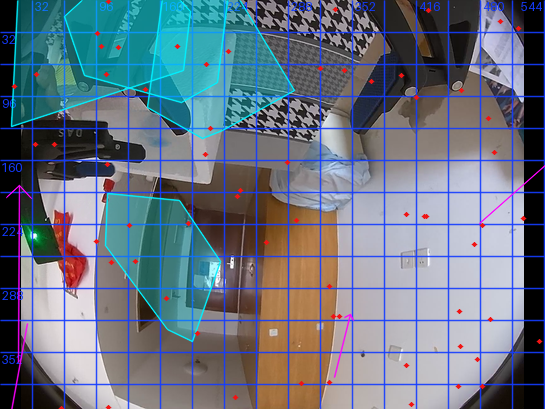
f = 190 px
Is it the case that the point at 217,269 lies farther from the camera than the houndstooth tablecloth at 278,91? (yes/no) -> Yes.
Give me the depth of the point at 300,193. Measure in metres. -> 1.30 m.
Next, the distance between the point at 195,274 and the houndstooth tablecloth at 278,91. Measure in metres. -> 3.78 m.
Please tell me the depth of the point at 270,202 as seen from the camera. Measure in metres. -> 1.46 m.
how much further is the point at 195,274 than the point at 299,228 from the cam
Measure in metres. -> 1.86 m.
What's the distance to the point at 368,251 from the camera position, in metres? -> 1.05 m.
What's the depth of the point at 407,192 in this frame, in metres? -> 0.82 m.
